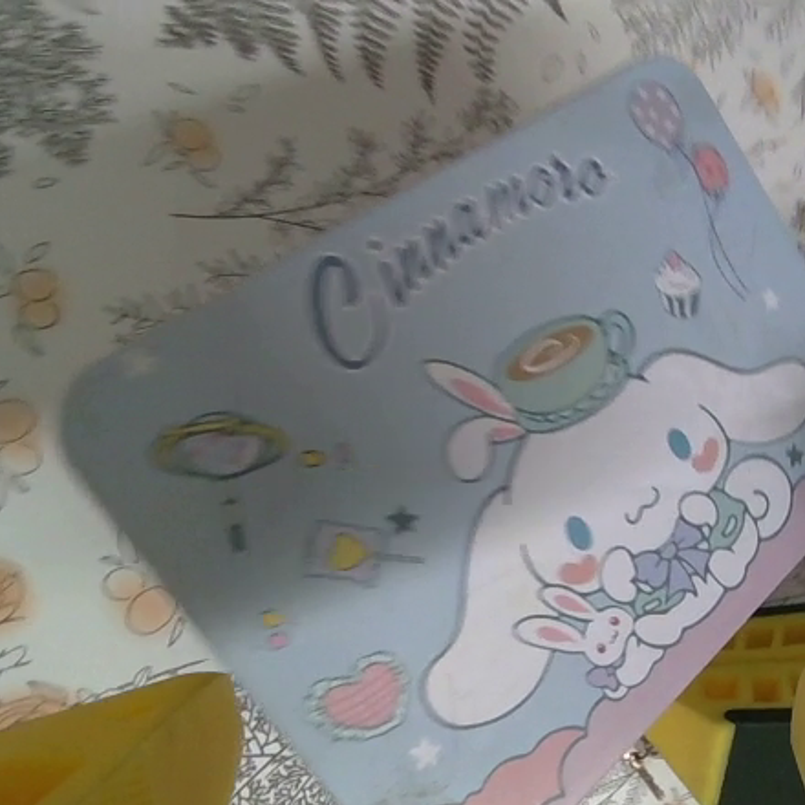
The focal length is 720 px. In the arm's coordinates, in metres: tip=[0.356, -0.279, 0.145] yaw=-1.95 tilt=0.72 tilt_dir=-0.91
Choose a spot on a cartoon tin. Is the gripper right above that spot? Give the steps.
Cartoon tin: pixel (461, 421)
Where the gripper would land: (410, 652)
Gap right in the image ≈ 0.010 m
Gap up in the image ≈ 0.047 m
Image right, in the arm's axes = (cos(yaw), sin(yaw)) = (cos(-1.95), sin(-1.95)) = (-0.370, -0.929)
Image up, in the arm's axes = (-sin(yaw), cos(yaw)) = (0.929, -0.370)
Move = gap right × image right + gap up × image up = 0.010 × (-0.370, -0.929) + 0.047 × (0.929, -0.370) = (0.040, -0.027) m
New position = tip + move = (0.356, -0.279) + (0.040, -0.027) = (0.396, -0.306) m
Length of the move = √(0.040² + (-0.027)²) = 0.048 m
Lined up (within 0.02 m)? 0.048 ≥ 0.02, so no
